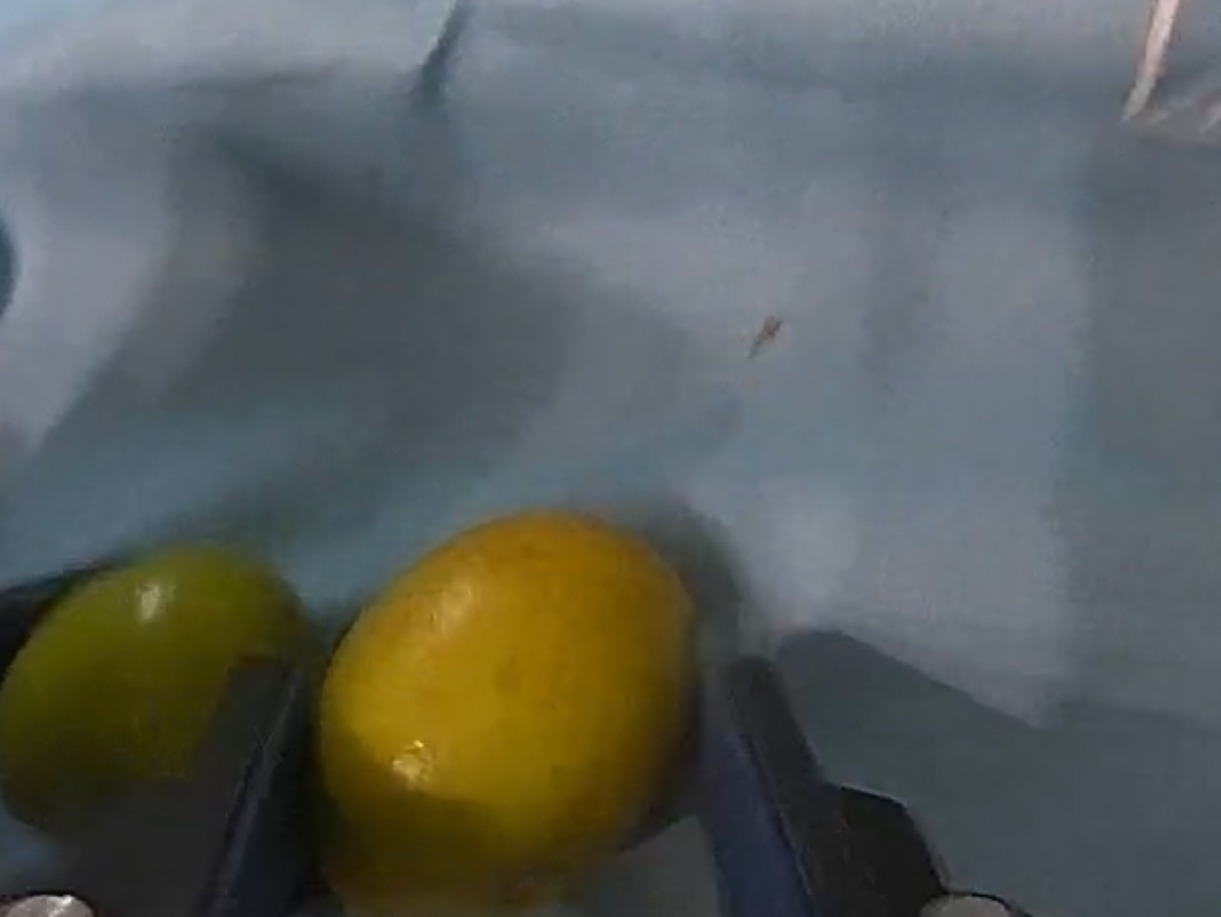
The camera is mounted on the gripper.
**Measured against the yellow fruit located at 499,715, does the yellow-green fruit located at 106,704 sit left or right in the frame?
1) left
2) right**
1)

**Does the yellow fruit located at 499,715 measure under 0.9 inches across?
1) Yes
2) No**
2)

